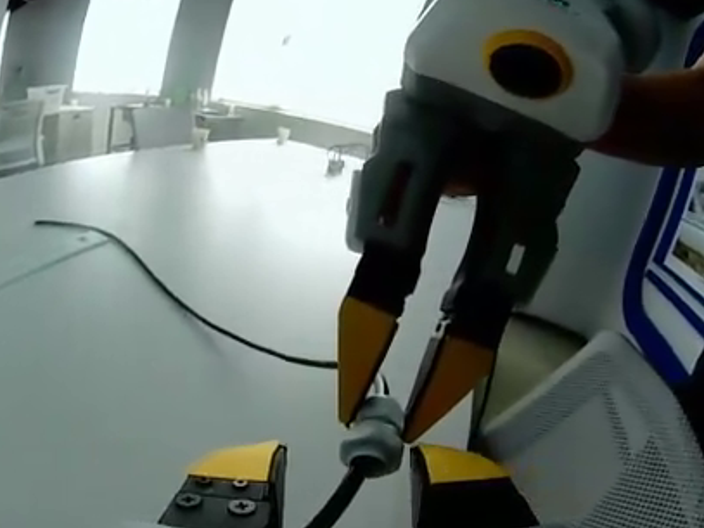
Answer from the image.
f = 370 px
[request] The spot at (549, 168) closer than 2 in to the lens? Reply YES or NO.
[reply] NO
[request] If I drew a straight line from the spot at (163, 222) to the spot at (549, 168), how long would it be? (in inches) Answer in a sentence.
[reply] Going straight from the spot at (163, 222) to the spot at (549, 168) covers 25.5 in.
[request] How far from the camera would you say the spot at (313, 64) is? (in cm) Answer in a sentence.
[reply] The distance from the camera to the spot at (313, 64) is 245.3 cm.
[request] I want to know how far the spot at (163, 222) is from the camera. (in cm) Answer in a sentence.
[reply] In this image, the depth of the spot at (163, 222) is roughly 61.3 cm.
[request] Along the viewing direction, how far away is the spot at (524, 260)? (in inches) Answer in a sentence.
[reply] In this image, the depth of the spot at (524, 260) is roughly 5.1 in.
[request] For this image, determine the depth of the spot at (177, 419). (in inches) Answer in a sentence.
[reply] The depth of the spot at (177, 419) is 10.2 in.
